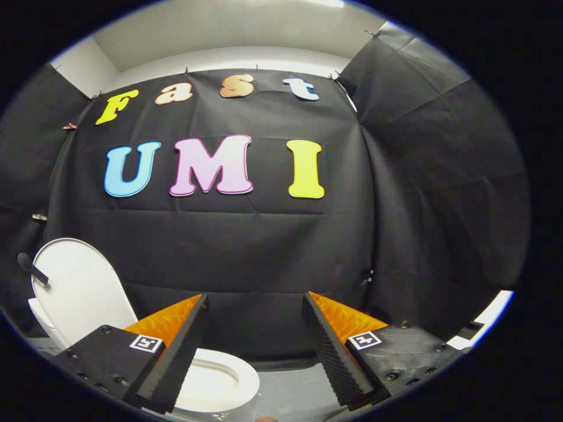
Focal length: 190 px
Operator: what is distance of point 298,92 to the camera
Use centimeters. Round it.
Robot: I'd estimate 87 centimeters.
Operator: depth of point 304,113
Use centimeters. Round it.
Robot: Roughly 86 centimeters.
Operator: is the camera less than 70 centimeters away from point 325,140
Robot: no
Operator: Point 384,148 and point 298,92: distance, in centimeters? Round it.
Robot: ~57 centimeters
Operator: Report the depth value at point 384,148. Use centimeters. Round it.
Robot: I'd say 78 centimeters.
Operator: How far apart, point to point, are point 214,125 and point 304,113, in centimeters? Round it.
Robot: approx 45 centimeters
